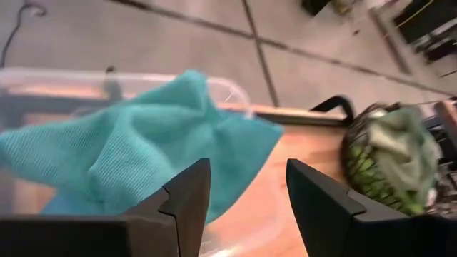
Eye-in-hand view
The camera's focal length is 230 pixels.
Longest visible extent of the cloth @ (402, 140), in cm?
21.5
